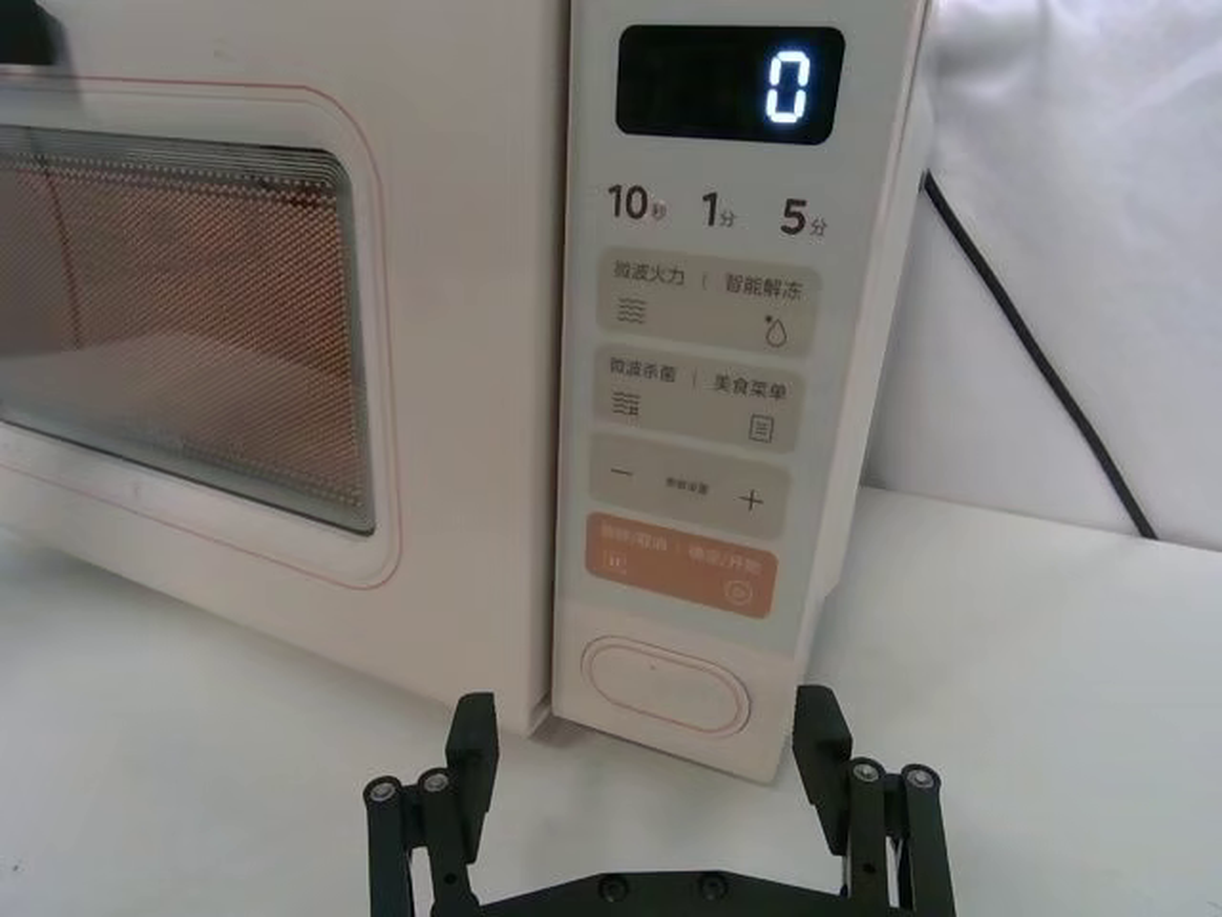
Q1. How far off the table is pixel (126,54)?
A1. around 0.222 meters

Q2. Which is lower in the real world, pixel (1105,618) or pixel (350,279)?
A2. pixel (1105,618)

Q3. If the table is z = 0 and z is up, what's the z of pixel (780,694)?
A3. around 0.053 meters

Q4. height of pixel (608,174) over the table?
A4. around 0.198 meters

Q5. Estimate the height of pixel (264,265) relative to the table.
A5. around 0.161 meters

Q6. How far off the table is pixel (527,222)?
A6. around 0.184 meters

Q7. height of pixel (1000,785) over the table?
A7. around 0.000 meters

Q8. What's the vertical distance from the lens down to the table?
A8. around 0.212 meters

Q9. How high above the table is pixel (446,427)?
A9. around 0.118 meters

